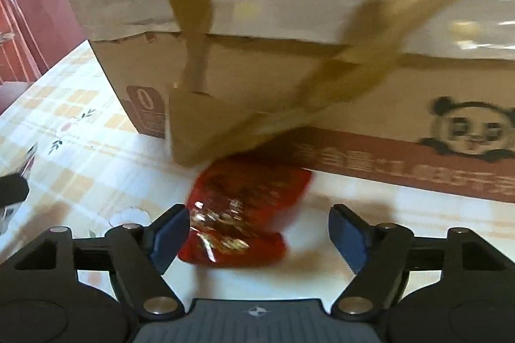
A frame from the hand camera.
Determine whether the red snack bag is narrower than 12 cm. -> yes
Which is nearer in depth, the taped cardboard box near 296,15 or the yellow checked cloth? -> taped cardboard box
Depth of the red snack bag from the viewer in cm? Number only. -> 17.9
